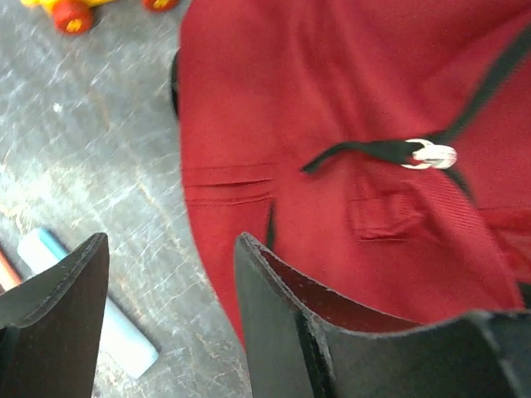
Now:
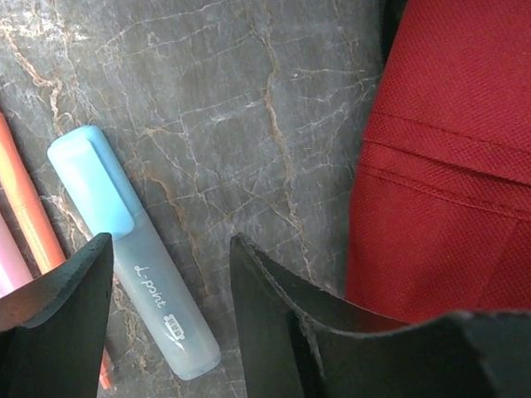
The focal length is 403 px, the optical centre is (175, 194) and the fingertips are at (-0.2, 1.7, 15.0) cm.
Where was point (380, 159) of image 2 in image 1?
[192, 194]
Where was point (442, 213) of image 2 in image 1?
[225, 212]
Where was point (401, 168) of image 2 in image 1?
[201, 195]
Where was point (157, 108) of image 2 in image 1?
[77, 207]
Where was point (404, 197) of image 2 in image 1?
[207, 211]
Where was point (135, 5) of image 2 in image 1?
[50, 156]
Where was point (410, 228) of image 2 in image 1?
[214, 226]
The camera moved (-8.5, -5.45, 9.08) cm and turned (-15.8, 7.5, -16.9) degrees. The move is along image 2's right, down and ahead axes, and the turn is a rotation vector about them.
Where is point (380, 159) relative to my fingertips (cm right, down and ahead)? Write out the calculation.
In image 1: (192, 194)
Lens distortion: small
Without the rotation = (192, 194) rotated by (15.8, -7.5, 16.9) degrees = (155, 79)
Parallax in x = 155 − 380 = -225 px
Pixels from centre = 155 − 175 = -20 px
Depth = (focal length × move right − pixels from centre × move ahead) / parallax = (403 × (-8.5) − (-20) × 9.08) / (-225) = (-3425.5 − (-181.6)) / (-225) = -3243.9 / (-225) = 14.4 cm
Right of the camera = (x − centre x) × depth / focal length = (380 − 175) × 14.4 / 403 = 7.3 cm
Down from the camera = (y − centre y) × depth / focal length = (159 − 194) × 14.4 / 403 = -1.3 cm
Offset = (right, down, depth) − fingertips = (7.3, -1.3, 14.4) − (-0.2, 1.7, 15.0) = (7.5, -3.0, -0.6) cm
Is that point where the fingertips would close? no
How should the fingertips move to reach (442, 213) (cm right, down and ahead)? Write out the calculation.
In image 1: (225, 212)
Lens distortion: small
Without the rotation = (225, 212) rotated by (15.8, -7.5, 16.9) degrees = (182, 107)
Parallax in x = 182 − 442 = -260 px
Pixels from centre = 182 − 175 = 7 px
Depth = (focal length × move right − pixels from centre × move ahead) / parallax = (403 × (-8.5) − 7 × 9.08) / (-260) = (-3425.5 − 63.56) / (-260) = -3489.06 / (-260) = 13.4 cm
Right of the camera = (x − centre x) × depth / focal length = (442 − 175) × 13.4 / 403 = 8.9 cm
Down from the camera = (y − centre y) × depth / focal length = (213 − 194) × 13.4 / 403 = 0.6 cm
Offset = (right, down, depth) − fingertips = (8.9, 0.6, 13.4) − (-0.2, 1.7, 15.0) = (9.1, -1.1, -1.6) cm
Is that point where the fingertips would close? no
